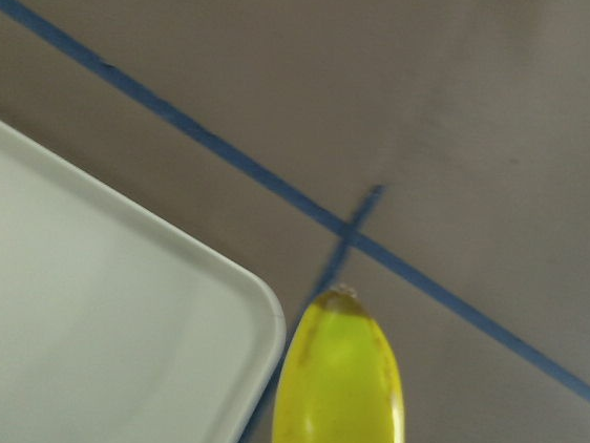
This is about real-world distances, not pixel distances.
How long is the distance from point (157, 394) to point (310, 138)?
173 millimetres

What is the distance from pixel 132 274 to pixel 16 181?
77mm

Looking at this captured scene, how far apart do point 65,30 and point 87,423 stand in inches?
8.37

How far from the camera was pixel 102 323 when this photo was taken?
26.1 centimetres

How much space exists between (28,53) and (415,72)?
232 millimetres

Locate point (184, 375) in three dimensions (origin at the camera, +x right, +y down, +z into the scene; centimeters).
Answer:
(-6.1, 8.5, 26.8)

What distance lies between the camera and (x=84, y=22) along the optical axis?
0.898 feet

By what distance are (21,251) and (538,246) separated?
32.4 cm

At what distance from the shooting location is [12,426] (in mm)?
245

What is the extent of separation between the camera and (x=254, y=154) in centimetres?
29.3

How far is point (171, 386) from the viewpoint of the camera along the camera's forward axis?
0.874ft

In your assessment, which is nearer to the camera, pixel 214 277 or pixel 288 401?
pixel 288 401

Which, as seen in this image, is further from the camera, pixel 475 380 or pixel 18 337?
pixel 475 380

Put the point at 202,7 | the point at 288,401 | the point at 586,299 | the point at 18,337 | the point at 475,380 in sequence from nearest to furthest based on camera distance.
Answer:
the point at 288,401 → the point at 18,337 → the point at 202,7 → the point at 475,380 → the point at 586,299

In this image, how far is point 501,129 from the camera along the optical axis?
1.119 feet

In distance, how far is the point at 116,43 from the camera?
0.277 meters

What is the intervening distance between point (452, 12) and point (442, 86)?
0.054m

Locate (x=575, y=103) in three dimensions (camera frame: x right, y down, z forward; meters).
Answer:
(0.207, -0.087, 0.361)

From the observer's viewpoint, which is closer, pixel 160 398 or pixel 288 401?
pixel 288 401

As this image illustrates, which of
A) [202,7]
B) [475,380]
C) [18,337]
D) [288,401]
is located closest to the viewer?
[288,401]

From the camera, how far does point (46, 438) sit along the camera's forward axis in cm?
24.8

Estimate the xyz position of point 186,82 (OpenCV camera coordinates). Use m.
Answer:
(-0.063, -0.081, 0.286)

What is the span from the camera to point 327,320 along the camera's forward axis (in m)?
0.144
